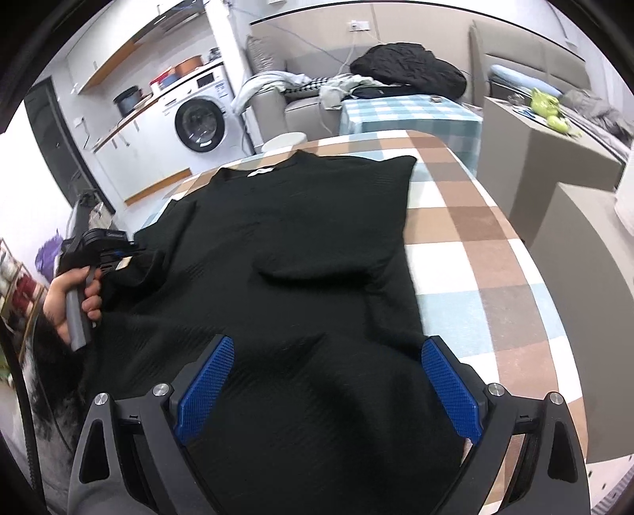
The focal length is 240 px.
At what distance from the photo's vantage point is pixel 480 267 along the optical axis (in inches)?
9.04

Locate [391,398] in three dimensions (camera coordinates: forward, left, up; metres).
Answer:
(0.157, -0.046, -0.088)

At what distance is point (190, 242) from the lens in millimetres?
346

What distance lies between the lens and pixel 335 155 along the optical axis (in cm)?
45.3

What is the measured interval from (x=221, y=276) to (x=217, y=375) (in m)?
0.216

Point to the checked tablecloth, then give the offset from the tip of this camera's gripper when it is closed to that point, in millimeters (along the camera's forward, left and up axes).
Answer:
(468, 222), offset (144, -180, 107)

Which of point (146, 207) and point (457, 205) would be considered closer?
point (457, 205)

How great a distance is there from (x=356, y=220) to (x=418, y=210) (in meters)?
0.090

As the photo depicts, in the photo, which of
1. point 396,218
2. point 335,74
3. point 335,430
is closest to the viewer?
point 335,430

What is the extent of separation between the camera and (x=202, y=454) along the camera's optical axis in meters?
0.151

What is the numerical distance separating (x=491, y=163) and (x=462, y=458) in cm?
94.7

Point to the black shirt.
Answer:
(285, 254)

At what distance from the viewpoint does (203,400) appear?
7.5cm

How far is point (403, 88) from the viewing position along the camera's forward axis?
45.07 inches

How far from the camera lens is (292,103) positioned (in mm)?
1408

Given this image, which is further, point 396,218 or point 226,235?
point 226,235

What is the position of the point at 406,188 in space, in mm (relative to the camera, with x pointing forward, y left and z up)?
(311, -109, 122)

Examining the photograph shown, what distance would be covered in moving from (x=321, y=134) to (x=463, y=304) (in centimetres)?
162.2

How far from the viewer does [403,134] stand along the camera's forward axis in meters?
0.478
